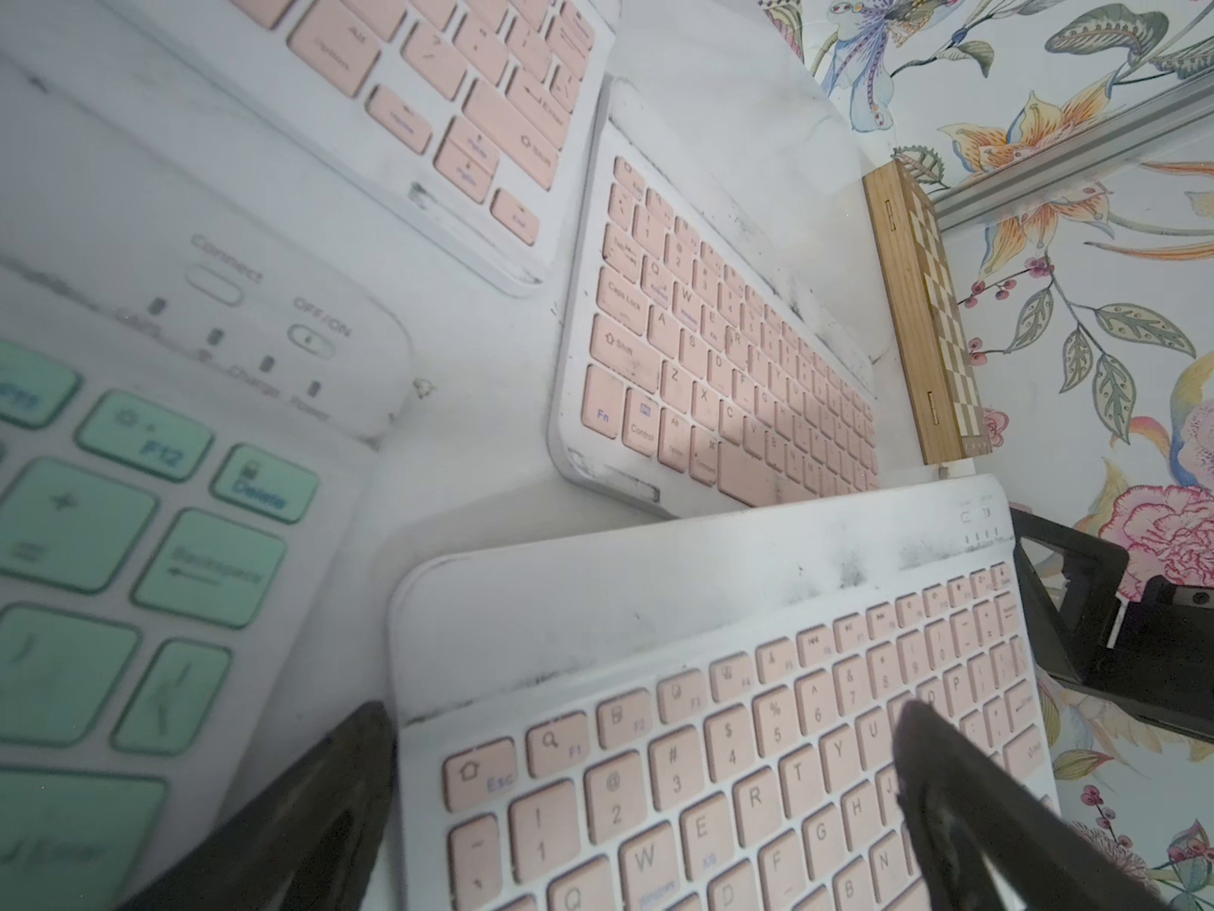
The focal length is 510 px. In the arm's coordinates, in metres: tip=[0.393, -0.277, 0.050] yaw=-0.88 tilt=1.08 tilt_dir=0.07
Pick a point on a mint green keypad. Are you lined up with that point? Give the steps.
Mint green keypad: at (64, 858)
Going straight down, the gripper lands at: (584, 722)
Error right in the image ≈ -0.072 m
Error up in the image ≈ -0.009 m
Image right, in the arm's axes = (cos(yaw), sin(yaw)) = (cos(-0.88), sin(-0.88)) = (0.637, -0.771)
Image up, in the arm's axes = (-sin(yaw), cos(yaw)) = (0.771, 0.637)
Move = error right · image right + error up · image up = -0.072 · (0.637, -0.771) + (-0.009) · (0.771, 0.637) = (-0.053, 0.050) m
Goal = tip + move = (0.393, -0.277) + (-0.053, 0.050) = (0.340, -0.227) m
Distance to move = √((-0.053)² + 0.050²) = 0.073 m
Lined up (within 0.02 m)? 0.073 ≥ 0.02, so no
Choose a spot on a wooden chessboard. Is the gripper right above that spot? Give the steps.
Wooden chessboard: at (904, 225)
Going straight down, the gripper lands at: (584, 722)
Error right in the image ≈ 0.318 m
Error up in the image ≈ 0.314 m
Image right, in the arm's axes = (cos(yaw), sin(yaw)) = (cos(-0.88), sin(-0.88)) = (0.637, -0.771)
Image up, in the arm's axes = (-sin(yaw), cos(yaw)) = (0.771, 0.637)
Move = error right · image right + error up · image up = 0.318 · (0.637, -0.771) + 0.314 · (0.771, 0.637) = (0.445, -0.045) m
Goal = tip + move = (0.393, -0.277) + (0.445, -0.045) = (0.838, -0.322) m
Distance to move = √(0.445² + (-0.045)²) = 0.447 m
Lined up (within 0.02 m)? 0.447 ≥ 0.02, so no
